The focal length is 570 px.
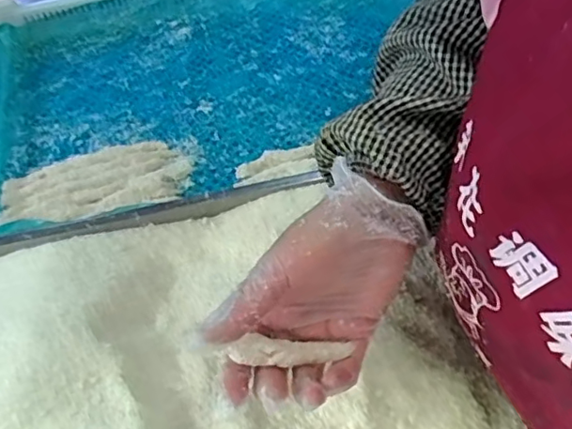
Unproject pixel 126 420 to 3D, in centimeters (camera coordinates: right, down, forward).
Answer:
(-11.4, 14.6, 41.7)

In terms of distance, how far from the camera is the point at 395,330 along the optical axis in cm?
44.3

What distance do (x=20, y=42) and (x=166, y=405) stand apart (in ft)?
1.86

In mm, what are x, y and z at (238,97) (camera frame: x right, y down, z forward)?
(-58, -143, 689)

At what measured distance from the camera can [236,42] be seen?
2.441 ft

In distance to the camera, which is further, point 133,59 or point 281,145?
point 133,59

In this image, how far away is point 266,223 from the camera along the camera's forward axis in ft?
1.67

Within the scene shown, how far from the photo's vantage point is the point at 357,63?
708 mm

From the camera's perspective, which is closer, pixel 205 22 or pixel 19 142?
pixel 19 142

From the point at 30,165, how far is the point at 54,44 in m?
0.21

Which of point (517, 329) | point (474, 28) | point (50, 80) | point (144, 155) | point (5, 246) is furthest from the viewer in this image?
point (50, 80)

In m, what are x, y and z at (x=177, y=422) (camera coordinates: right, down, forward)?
(-0.079, 0.150, 0.423)

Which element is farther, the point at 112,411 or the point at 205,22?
the point at 205,22

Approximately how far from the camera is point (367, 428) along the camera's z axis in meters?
0.41

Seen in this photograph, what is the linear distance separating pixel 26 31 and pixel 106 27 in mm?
103

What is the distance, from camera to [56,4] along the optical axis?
30.11 inches

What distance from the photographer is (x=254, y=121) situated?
668mm

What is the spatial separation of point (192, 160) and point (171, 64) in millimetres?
166

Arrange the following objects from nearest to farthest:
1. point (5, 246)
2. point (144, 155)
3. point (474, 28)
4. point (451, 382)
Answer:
point (474, 28) < point (451, 382) < point (5, 246) < point (144, 155)

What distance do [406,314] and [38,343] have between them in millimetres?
285

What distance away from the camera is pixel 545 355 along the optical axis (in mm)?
257

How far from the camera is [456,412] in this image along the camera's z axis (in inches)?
16.47

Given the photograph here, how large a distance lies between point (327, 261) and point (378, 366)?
13.3cm
